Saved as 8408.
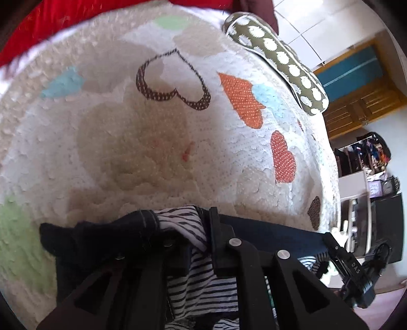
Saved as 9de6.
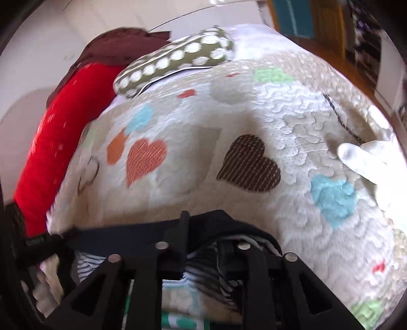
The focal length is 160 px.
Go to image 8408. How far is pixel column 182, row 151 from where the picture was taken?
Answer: 153 millimetres
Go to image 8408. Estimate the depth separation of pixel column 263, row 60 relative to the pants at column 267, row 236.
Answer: 215 millimetres
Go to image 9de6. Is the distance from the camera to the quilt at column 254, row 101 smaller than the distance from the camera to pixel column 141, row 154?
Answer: yes
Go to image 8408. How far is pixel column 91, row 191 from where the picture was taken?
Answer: 101 millimetres
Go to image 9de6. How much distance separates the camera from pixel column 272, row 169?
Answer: 160 millimetres
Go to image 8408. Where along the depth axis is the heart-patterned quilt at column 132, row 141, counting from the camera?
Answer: 128 millimetres
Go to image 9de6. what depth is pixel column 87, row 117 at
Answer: 478 millimetres
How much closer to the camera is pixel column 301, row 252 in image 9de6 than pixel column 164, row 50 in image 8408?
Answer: 71 millimetres
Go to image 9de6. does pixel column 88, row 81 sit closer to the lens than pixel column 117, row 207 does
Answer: no
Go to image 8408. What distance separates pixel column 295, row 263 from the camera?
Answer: 57 millimetres
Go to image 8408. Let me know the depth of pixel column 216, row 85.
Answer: 208 millimetres
